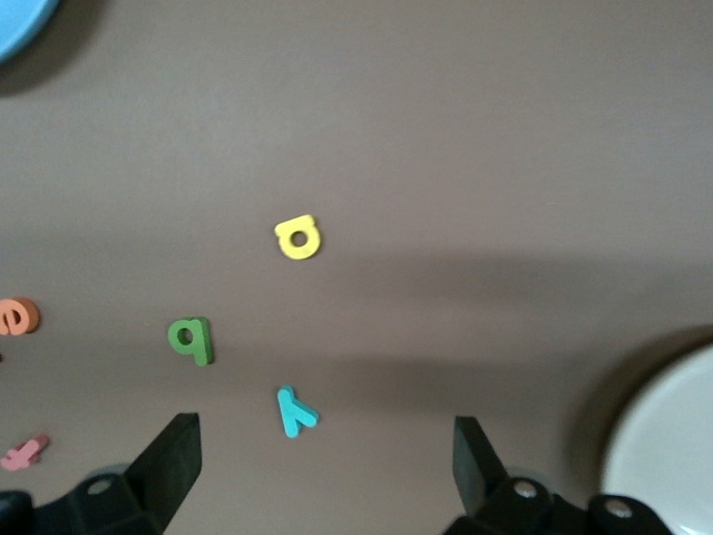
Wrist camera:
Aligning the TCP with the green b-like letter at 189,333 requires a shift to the left.
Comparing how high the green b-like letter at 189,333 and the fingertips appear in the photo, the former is higher.
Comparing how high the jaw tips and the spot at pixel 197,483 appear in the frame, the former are higher.
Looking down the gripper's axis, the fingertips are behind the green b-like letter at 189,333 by 127 mm.
